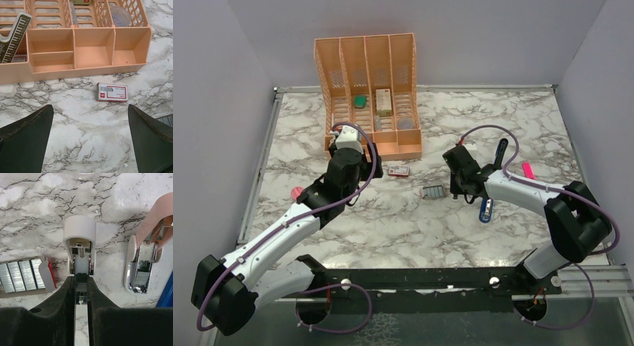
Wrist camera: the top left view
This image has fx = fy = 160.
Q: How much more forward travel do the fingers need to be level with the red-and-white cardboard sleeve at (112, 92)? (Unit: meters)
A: 0.131
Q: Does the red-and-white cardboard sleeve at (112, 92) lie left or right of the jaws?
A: right
